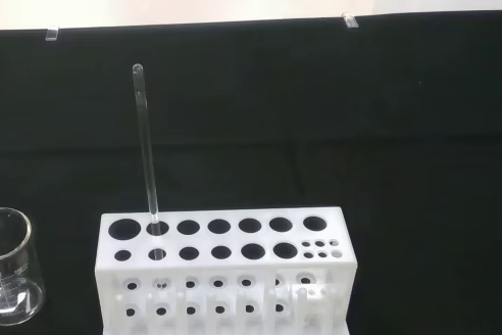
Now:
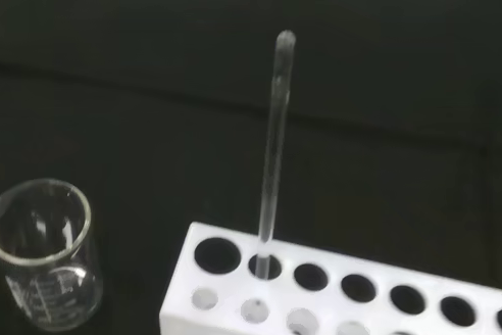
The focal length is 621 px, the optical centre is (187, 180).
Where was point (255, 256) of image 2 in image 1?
[150, 224]
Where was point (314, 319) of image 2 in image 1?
[195, 249]
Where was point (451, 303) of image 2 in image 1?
[276, 221]
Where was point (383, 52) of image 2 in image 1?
[209, 95]
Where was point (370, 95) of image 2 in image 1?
[207, 124]
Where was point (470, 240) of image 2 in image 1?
[292, 201]
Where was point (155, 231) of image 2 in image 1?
[73, 243]
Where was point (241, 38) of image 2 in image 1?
[105, 103]
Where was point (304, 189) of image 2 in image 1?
[175, 193]
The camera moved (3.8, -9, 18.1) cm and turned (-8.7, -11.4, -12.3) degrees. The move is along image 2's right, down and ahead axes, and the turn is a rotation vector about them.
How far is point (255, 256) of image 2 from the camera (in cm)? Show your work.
Match in image 1: (150, 224)
Lens distortion: small
With the camera's turn undone = (150, 224) rotated by (8.7, 11.4, 12.3) degrees = (275, 134)
Disparity in y = 134 - 256 = -122 px
Pixels from centre = 134 - 180 = -46 px
Depth = (focal length * move down - pixels from centre * move ahead) / disparity = (621 * (-9) - (-46) * 18.1) / (-122) = (-5589 - (-832.6)) / (-122) = -4756.4 / (-122) = 39.0 cm
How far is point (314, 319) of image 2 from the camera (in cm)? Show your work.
Match in image 1: (195, 249)
Lens distortion: small
With the camera's turn undone = (195, 249) rotated by (8.7, 11.4, 12.3) degrees = (314, 169)
Disparity in y = 169 - 319 = -150 px
Pixels from centre = 169 - 180 = -11 px
Depth = (focal length * move down - pixels from centre * move ahead) / disparity = (621 * (-9) - (-11) * 18.1) / (-150) = (-5589 - (-199.1)) / (-150) = -5389.9 / (-150) = 35.9 cm
